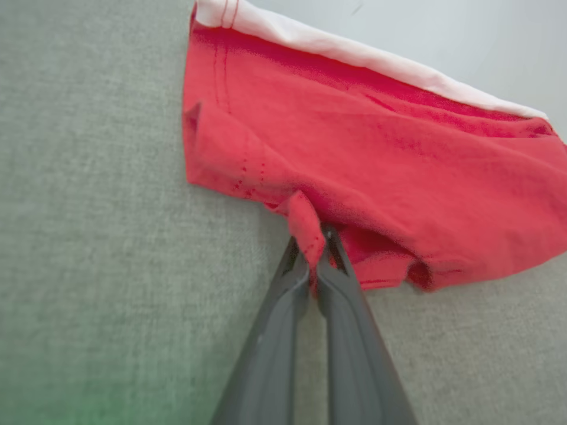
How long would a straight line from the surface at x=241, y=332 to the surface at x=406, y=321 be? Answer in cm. 6.5 centimetres
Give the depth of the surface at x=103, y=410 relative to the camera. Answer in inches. 2.6 inches
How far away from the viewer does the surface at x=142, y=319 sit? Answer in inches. 3.1 inches
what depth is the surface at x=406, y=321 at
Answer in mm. 110 millimetres
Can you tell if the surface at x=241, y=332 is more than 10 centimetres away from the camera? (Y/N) N
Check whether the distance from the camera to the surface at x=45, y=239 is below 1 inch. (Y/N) N
